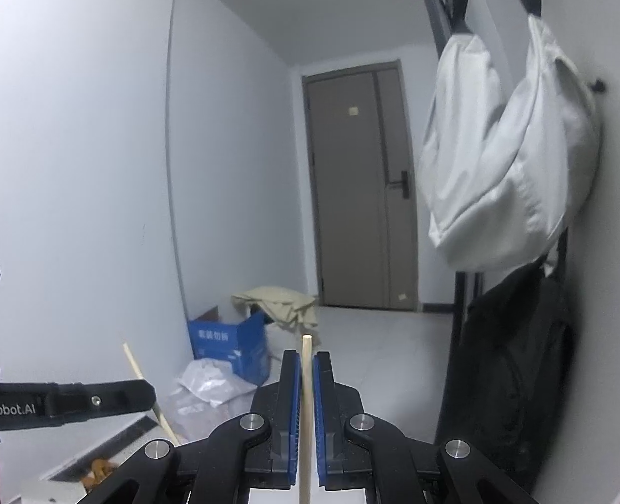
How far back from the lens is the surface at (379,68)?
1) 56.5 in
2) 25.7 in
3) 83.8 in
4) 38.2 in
3
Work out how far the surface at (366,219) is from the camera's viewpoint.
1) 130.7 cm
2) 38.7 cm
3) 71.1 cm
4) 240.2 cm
4
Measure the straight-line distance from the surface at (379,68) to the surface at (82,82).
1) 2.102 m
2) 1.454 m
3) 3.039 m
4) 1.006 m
1
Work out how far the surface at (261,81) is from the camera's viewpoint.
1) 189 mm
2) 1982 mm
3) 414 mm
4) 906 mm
2
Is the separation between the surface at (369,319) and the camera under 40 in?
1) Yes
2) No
2
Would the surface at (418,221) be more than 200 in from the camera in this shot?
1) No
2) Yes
1
